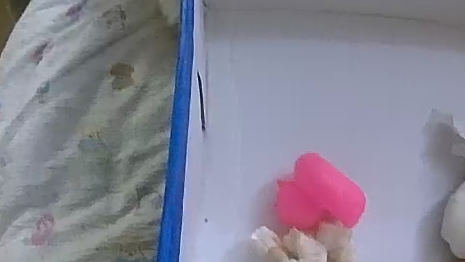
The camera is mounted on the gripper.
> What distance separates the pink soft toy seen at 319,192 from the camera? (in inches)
About 8.8 inches.
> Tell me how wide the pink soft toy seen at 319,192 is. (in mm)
The pink soft toy seen at 319,192: about 43 millimetres.
